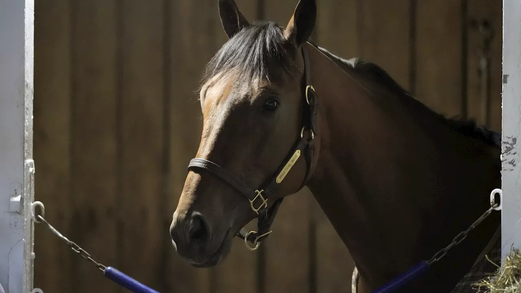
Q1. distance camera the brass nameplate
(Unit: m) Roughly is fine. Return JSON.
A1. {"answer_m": 1.7}

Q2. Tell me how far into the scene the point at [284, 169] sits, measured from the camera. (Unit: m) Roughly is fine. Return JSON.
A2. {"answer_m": 1.7}

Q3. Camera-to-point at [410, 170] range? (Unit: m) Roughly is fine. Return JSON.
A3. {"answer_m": 1.9}

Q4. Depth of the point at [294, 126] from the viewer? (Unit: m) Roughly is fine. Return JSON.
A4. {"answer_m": 1.7}

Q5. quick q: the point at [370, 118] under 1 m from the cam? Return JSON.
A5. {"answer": false}

